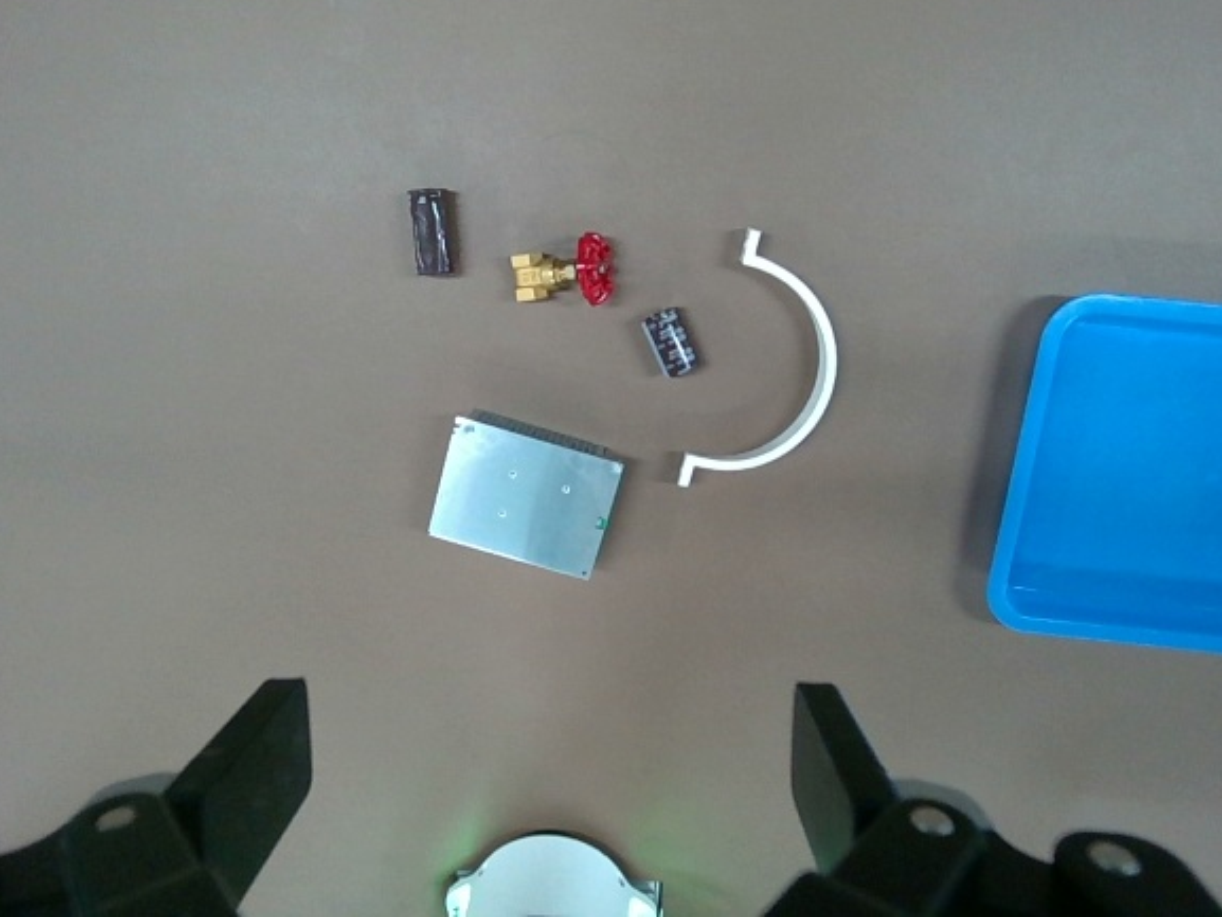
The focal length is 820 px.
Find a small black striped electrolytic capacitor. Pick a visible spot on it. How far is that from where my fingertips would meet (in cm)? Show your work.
Where the fingertips would meet: pixel (550, 728), depth: about 16.4 cm
Small black striped electrolytic capacitor: pixel (670, 344), depth: about 60.8 cm
Forward = object depth - fingertip depth = 60.8 - 16.4 = 44.4 cm
Right of the fingertips: about 6.1 cm
Down from the fingertips: about -11.7 cm
Distance = sqrt(forward^2 + right^2 + down^2) = sqrt(44.4^2 + 6.1^2 + (-11.7)^2) = 46.3 cm
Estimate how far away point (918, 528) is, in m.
0.652
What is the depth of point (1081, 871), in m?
0.094
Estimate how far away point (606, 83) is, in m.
0.590
